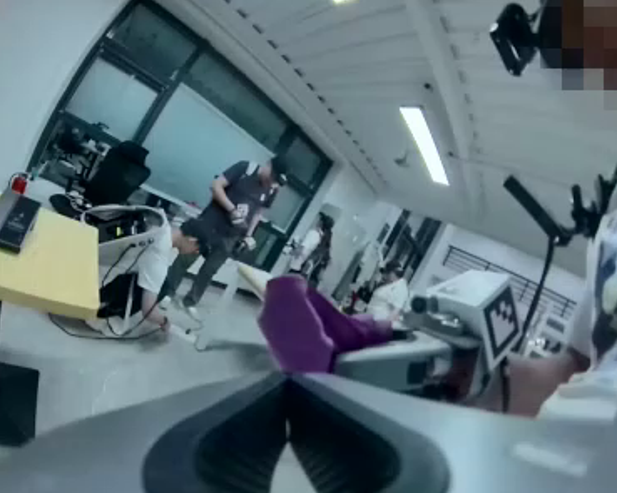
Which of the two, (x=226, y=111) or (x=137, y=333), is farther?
(x=226, y=111)

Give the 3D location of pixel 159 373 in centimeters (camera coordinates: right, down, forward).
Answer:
(-82.9, 72.4, 118.5)

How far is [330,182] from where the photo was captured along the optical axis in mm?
3796

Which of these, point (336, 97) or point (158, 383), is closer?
point (158, 383)

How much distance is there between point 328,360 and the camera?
17.1cm

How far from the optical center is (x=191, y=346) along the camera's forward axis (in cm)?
161.5

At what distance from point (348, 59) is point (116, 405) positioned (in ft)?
9.788

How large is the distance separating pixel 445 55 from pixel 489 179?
1.574 metres

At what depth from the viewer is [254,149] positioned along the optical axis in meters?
3.089

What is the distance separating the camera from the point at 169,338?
61.36 inches

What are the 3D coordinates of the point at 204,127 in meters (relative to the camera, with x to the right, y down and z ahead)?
(-1.151, -1.366, 2.577)

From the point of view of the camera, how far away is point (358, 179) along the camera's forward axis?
4067 mm

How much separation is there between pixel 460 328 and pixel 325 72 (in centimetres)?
288.8

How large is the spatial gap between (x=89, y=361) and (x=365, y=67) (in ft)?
9.712

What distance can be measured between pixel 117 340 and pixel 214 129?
242.4 centimetres

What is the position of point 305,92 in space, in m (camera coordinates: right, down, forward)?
(-0.010, -1.850, 2.788)

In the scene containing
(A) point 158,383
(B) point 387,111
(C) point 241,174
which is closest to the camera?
(A) point 158,383

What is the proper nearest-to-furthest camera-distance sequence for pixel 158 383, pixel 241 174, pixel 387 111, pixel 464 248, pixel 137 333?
1. pixel 158 383
2. pixel 137 333
3. pixel 241 174
4. pixel 387 111
5. pixel 464 248

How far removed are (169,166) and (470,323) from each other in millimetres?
2989

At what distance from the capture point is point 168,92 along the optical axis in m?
2.111

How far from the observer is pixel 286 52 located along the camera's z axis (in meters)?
2.304

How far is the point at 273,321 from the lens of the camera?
0.167 meters

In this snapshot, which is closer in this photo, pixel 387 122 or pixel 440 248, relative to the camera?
pixel 387 122
